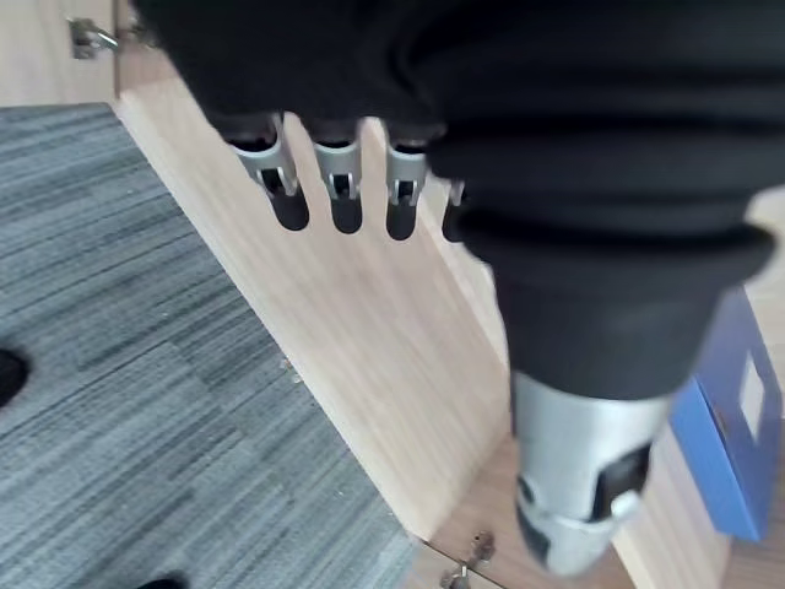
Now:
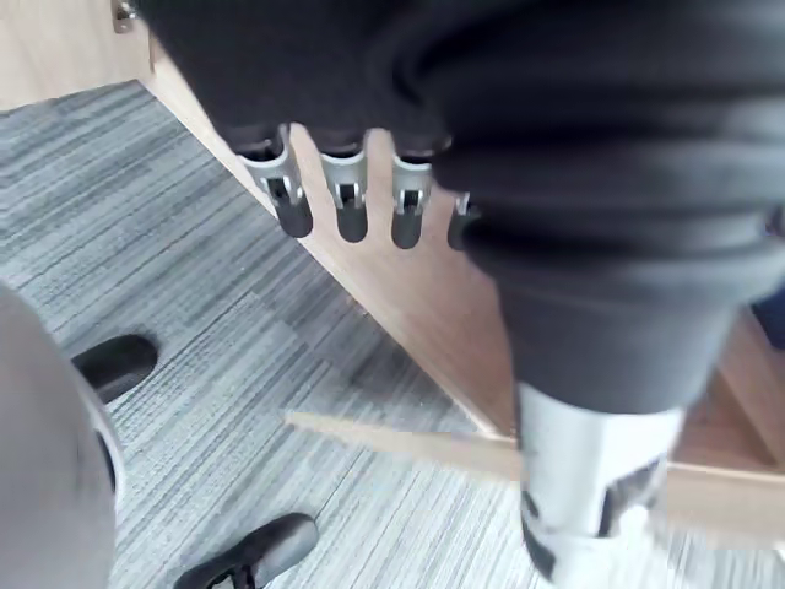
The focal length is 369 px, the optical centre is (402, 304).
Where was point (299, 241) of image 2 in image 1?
[243, 293]
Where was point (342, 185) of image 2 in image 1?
moved
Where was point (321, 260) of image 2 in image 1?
[263, 316]
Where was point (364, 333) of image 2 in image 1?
[293, 403]
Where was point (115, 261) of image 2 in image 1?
[18, 287]
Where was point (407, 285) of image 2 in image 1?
[348, 362]
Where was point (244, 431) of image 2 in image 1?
[116, 503]
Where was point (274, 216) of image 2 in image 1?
[219, 263]
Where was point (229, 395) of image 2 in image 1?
[109, 458]
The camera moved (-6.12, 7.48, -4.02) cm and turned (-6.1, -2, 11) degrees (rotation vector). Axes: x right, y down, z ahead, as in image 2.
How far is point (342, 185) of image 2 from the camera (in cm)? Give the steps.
Same point in image 1: it moved, so can't triangulate
Estimated depth ≈ 15.4 cm
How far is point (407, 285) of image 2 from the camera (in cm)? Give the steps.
Same point in image 1: (348, 362)
Lens distortion: small
Without the rotation = (348, 362) rotated by (6.1, 2, -11) degrees = (370, 330)
Disparity in y = 330 − 285 = 45 px
Pixels from centre = 330 − 304 = 26 px
Depth = (focal length × move down − pixels from centre × move ahead) / disparity = (369 × 7.48 − 26 × (-4.02)) / 45 = (2760.12 − (-104.52)) / 45 = 2864.64 / 45 = 63.7 cm
